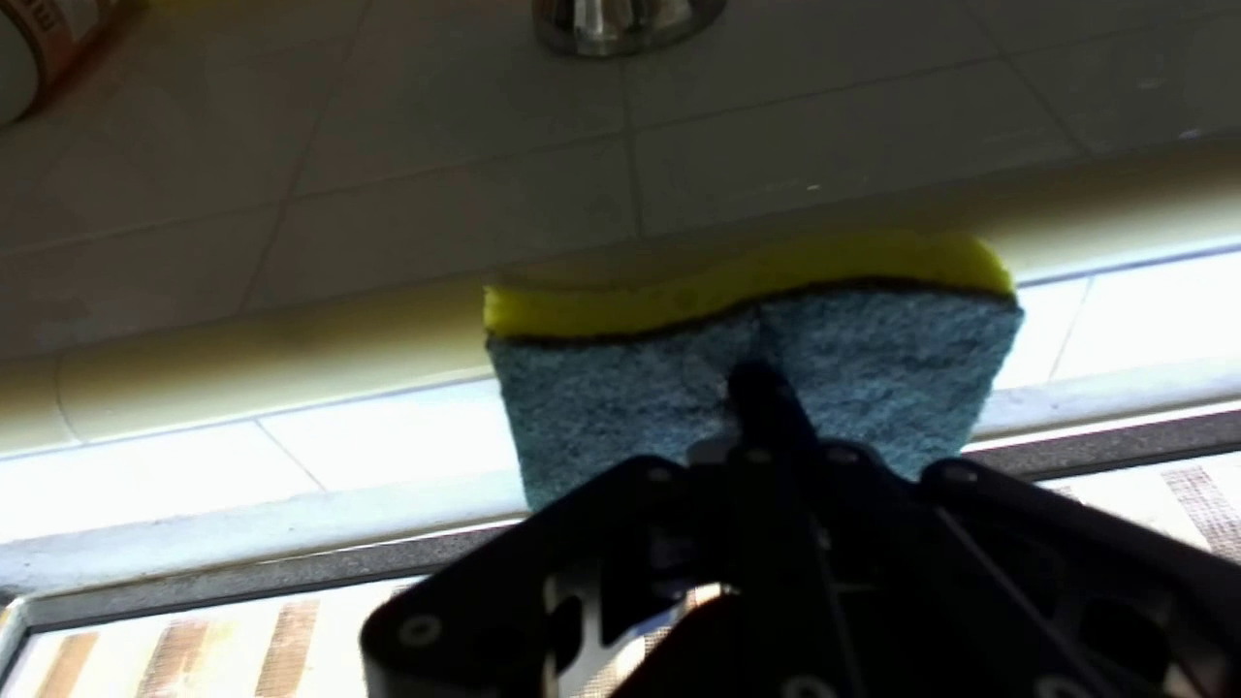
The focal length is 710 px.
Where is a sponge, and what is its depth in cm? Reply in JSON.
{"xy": [876, 311], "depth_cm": 15.4}
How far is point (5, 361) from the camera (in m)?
0.193
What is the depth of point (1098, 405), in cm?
28.5
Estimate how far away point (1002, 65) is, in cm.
19.9
